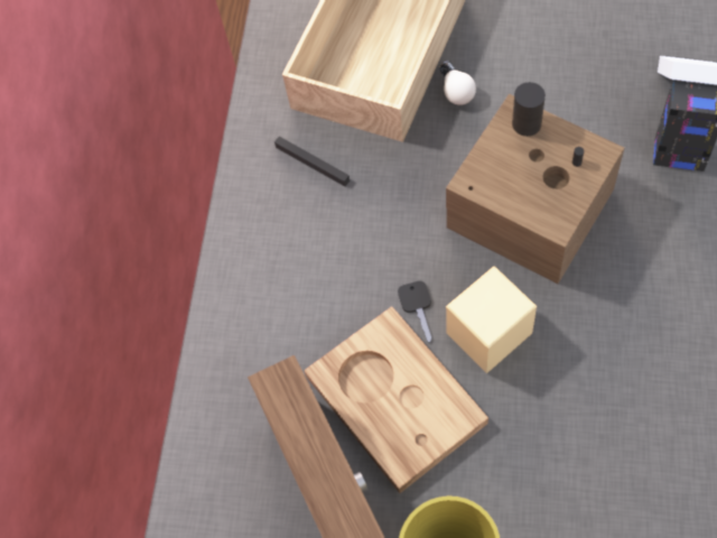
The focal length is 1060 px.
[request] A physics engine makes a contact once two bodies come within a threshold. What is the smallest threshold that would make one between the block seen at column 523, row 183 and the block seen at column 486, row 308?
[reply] Around 40 mm
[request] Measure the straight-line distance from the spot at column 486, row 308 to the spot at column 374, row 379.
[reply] Around 120 mm
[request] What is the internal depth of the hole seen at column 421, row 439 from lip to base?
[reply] Around 4 mm
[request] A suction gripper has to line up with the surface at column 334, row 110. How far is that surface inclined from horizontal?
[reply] Around 90 degrees
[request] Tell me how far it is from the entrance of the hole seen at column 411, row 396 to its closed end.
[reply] Around 3 mm
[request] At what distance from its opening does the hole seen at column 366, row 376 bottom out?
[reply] Around 10 mm
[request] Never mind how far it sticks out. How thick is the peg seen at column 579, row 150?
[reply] Around 9 mm
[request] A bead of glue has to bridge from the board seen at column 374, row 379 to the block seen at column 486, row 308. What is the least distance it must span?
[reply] Around 25 mm
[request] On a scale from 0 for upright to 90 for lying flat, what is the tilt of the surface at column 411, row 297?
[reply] Around 90 degrees
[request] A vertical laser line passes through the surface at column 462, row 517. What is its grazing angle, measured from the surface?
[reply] Around 6 degrees
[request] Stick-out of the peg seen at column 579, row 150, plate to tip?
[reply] Around 19 mm
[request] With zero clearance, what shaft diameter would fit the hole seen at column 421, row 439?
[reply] Around 11 mm
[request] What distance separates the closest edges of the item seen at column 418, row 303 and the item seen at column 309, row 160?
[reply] Around 121 mm
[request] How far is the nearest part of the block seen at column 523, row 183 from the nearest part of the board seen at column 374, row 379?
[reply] Around 101 mm
